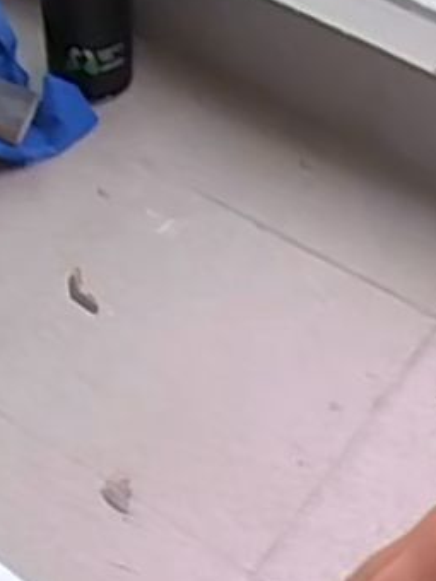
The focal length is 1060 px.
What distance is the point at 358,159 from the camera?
3.456 ft

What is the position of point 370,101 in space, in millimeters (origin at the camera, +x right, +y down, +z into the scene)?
(146, -179, 1036)

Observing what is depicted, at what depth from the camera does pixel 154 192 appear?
40.34 inches

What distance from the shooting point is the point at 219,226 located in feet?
3.322

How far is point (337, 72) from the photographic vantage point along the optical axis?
3.406ft

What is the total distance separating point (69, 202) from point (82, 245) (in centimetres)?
5.5

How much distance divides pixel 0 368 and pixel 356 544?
331 mm

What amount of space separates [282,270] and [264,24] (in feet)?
0.811

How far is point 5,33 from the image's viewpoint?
1069 millimetres

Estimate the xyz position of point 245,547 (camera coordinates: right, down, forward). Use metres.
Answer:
(0.021, 0.196, 0.792)

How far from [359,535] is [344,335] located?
201 millimetres

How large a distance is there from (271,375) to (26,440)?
21.4cm

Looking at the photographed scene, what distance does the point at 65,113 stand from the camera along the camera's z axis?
106.6cm

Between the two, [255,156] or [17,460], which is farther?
[255,156]

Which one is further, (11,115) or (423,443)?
(11,115)

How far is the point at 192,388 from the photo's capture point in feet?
2.940

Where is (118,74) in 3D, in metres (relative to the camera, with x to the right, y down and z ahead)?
(-0.098, -0.213, 1.080)

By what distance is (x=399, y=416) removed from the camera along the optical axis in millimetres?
871

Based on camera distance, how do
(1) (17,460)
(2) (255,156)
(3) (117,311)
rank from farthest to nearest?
(2) (255,156)
(3) (117,311)
(1) (17,460)

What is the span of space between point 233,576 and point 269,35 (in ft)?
1.761

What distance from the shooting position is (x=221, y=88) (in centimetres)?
109.8

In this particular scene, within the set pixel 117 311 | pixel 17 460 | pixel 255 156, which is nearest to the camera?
pixel 17 460
